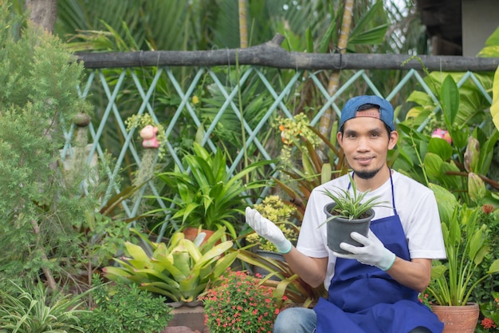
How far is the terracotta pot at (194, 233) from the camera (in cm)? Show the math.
Edges: (183, 235), (217, 240)
True size ≈ 19.6 cm
Size in pixels = √((217 − 183)² + (240 − 235)²) = 34 px
Focal length ≈ 650 px
Distance from the camera = focal length × true size ÷ size in pixels = 650 × 19.6 ÷ 34 = 374.7 cm
